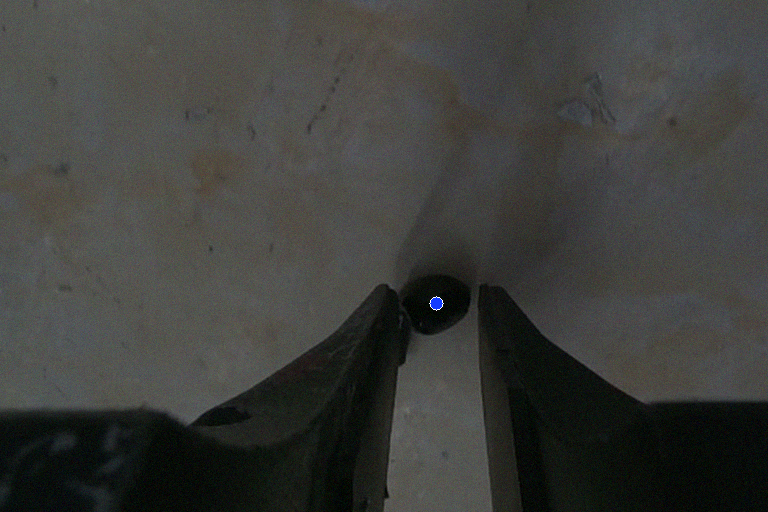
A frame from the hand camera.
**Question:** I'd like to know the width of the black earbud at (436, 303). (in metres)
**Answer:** 0.017 metres.

